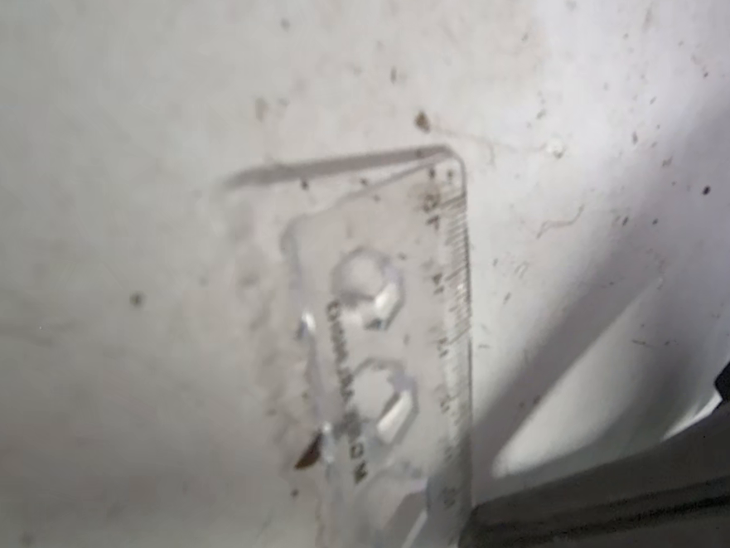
**the depth at the ruler at column 392, row 322? Measure in centimeters. Return JSON.**
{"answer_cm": 7.7}

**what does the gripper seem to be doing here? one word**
grasping

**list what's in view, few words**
clear plastic ruler, dark gripper part, white surface, small debris specks

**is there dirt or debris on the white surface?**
Yes, small dark specks are scattered across it.

